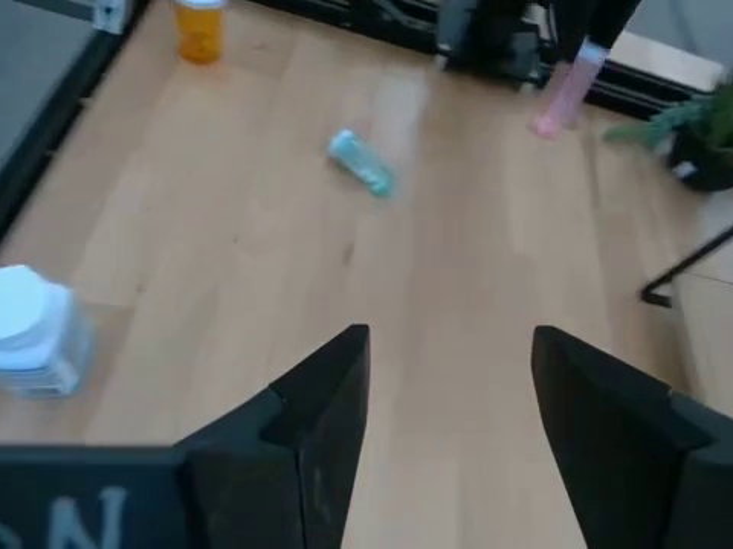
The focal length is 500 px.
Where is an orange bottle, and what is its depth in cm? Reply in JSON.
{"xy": [197, 37], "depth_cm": 44.5}
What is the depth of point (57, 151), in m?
0.384
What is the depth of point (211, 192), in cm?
39.7
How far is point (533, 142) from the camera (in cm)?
53.8
